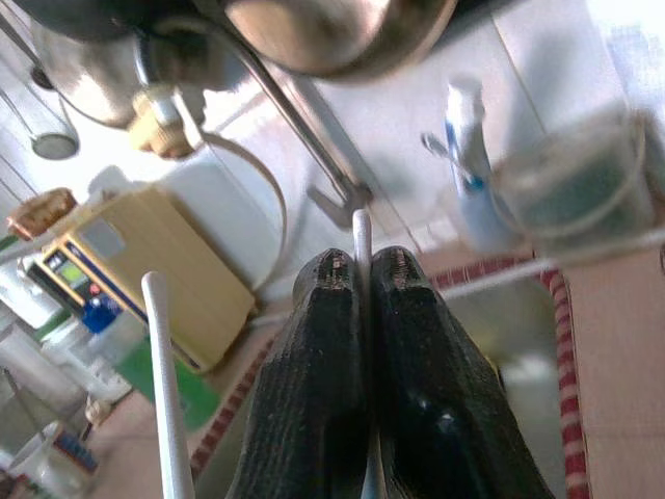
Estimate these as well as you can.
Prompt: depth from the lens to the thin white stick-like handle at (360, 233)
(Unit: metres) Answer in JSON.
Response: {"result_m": 0.103}

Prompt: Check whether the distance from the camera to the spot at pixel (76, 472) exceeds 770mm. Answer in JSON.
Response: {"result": false}

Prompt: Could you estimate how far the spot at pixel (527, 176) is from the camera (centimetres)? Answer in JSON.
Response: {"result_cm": 36.7}

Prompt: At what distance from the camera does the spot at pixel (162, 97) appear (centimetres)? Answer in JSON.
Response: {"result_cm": 32.2}

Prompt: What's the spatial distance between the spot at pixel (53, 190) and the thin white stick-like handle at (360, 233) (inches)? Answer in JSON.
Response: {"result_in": 28.9}

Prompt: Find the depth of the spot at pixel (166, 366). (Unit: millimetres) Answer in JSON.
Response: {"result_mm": 94}

